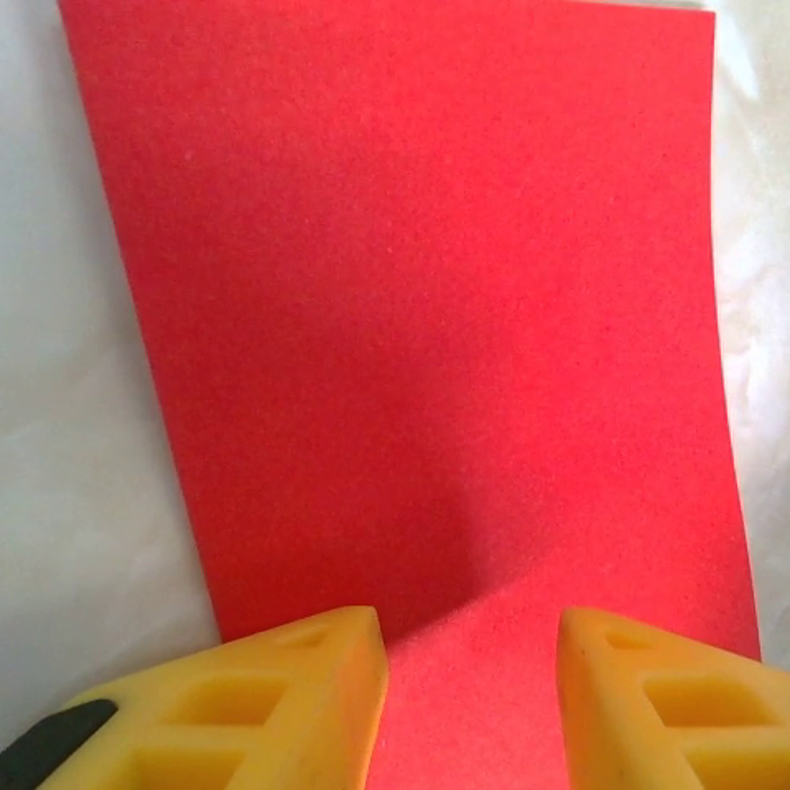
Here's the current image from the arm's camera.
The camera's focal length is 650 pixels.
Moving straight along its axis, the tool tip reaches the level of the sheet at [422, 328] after 1.4 cm.
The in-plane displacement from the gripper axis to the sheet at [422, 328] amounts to 0.6 cm to the left and 4.2 cm up.
